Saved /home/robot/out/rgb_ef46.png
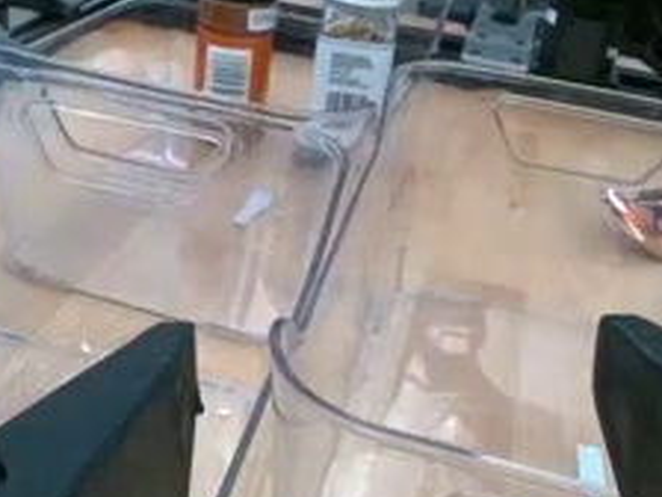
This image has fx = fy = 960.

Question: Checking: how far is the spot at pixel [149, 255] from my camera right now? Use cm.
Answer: The spot at pixel [149, 255] sits about 41.0 cm away.

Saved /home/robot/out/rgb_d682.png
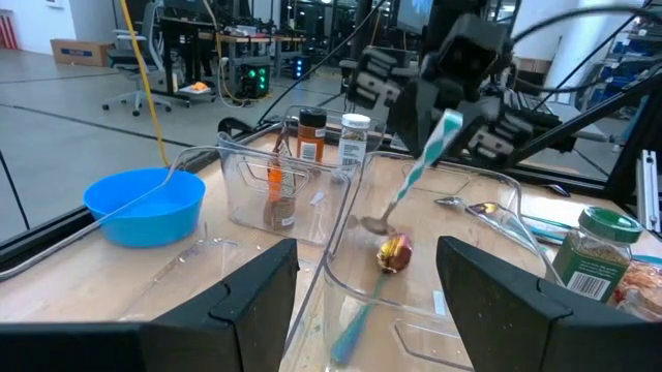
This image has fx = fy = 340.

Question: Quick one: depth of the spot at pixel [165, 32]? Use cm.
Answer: That's 327.4 cm.

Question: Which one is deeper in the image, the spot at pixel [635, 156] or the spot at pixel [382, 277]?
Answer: Probably the spot at pixel [635, 156].

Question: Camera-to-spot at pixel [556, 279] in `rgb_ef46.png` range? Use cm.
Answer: Depth: 48.3 cm.

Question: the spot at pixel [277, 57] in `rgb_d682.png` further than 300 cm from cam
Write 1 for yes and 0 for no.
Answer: 1

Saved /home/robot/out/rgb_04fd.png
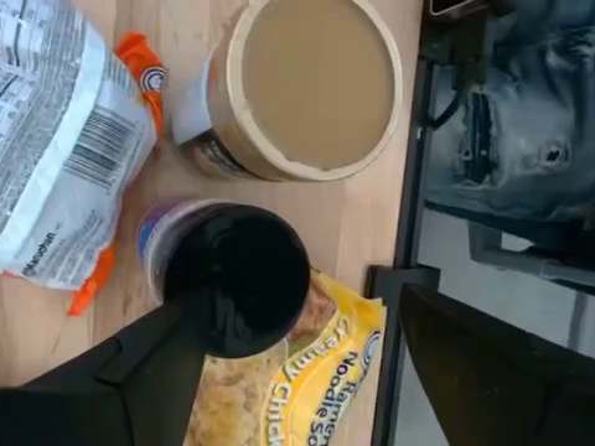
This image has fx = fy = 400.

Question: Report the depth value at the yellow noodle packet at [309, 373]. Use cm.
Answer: Its depth is about 19.6 cm.

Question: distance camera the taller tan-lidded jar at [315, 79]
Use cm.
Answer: I'd say 10.8 cm.

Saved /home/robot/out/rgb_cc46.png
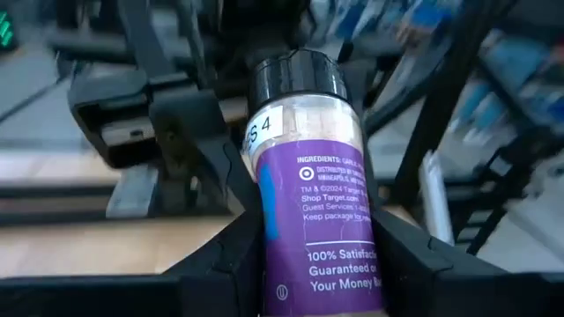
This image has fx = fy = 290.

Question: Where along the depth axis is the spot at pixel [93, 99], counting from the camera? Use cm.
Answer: Around 11.8 cm.

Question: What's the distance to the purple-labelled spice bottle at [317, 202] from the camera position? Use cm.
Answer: Approximately 7.8 cm.

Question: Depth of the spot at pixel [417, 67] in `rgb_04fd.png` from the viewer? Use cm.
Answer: Roughly 25.8 cm.

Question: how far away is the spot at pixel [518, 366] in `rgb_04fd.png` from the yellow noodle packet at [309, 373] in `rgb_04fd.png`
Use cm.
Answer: About 14.3 cm apart.

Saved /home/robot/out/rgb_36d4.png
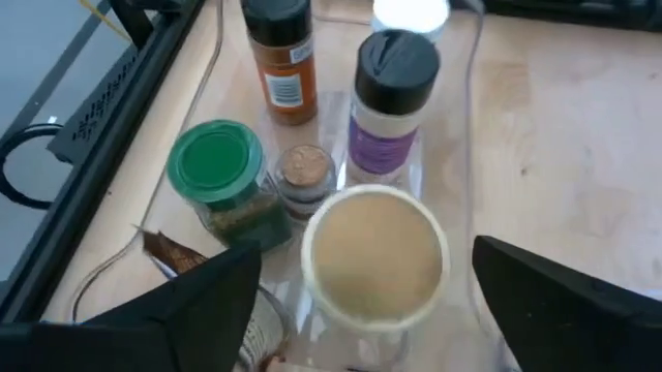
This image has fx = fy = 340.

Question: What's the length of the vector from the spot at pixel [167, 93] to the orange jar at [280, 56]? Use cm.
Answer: Looks like 14.4 cm.

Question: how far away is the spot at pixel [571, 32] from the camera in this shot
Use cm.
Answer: About 32.9 cm.

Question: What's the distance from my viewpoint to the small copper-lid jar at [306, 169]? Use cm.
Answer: 20.1 cm from the camera.

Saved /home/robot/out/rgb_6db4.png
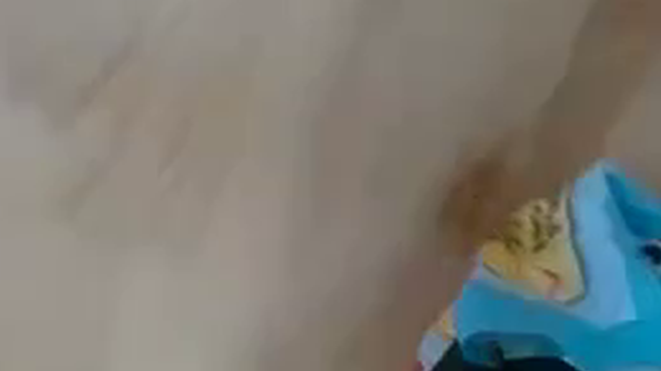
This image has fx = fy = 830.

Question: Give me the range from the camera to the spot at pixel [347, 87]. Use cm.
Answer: The depth is 12.4 cm.

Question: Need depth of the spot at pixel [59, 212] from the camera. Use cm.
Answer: Looks like 13.0 cm.

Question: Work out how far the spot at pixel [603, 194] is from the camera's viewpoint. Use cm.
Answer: It's roughly 11.0 cm from the lens.

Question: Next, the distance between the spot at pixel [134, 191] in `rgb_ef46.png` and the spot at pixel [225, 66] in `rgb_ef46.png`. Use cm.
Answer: My estimate is 15.5 cm.

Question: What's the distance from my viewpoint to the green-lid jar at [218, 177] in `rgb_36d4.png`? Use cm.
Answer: I'd estimate 14.2 cm.

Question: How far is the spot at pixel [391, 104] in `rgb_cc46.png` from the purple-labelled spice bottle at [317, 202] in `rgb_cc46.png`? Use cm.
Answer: About 35.3 cm.

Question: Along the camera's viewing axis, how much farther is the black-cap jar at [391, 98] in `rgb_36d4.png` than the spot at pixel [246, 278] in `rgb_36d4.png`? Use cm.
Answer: My estimate is 7.8 cm.

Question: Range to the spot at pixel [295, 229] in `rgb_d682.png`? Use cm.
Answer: The depth is 41.5 cm.

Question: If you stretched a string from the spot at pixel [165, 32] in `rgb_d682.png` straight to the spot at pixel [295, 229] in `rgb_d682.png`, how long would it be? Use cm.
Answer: Somewhere around 365.0 cm.

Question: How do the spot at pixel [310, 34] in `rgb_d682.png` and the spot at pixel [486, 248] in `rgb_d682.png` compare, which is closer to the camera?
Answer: The spot at pixel [486, 248] in `rgb_d682.png` is closer to the camera.

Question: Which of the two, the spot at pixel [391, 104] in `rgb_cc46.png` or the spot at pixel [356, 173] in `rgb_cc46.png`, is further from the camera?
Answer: The spot at pixel [391, 104] in `rgb_cc46.png`.

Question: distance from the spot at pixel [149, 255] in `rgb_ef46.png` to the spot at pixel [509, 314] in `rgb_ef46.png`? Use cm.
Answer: It's about 16.7 cm.

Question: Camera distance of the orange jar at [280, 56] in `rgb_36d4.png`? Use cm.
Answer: 21.5 cm, roughly.

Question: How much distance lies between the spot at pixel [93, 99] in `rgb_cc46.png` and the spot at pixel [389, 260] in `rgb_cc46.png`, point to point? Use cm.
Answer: Close to 12.7 cm.

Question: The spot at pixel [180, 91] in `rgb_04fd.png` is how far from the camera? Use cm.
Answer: Looks like 19.8 cm.

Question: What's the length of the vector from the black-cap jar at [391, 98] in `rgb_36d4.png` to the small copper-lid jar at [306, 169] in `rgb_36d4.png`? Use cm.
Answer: Just about 6.5 cm.

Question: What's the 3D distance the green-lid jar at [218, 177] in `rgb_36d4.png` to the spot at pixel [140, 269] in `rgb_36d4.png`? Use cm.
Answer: About 14.1 cm, straight-line.

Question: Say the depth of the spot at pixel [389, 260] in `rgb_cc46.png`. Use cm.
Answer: Looks like 7.7 cm.

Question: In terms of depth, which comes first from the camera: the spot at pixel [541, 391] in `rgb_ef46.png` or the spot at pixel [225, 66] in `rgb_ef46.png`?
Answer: It's the spot at pixel [541, 391] in `rgb_ef46.png`.

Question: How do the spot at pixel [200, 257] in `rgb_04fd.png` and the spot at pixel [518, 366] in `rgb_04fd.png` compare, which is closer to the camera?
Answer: The spot at pixel [518, 366] in `rgb_04fd.png`.

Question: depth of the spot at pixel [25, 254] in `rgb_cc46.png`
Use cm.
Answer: Estimated at 30.5 cm.

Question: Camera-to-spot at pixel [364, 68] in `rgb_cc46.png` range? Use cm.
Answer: Its depth is about 15.0 cm.

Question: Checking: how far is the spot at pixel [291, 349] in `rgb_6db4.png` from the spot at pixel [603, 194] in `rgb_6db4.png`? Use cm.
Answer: approx 6.0 cm

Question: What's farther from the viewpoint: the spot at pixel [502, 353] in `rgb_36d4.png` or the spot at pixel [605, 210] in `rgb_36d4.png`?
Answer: The spot at pixel [605, 210] in `rgb_36d4.png`, by depth.

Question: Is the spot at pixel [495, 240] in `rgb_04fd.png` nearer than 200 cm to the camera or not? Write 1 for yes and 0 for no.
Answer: 1

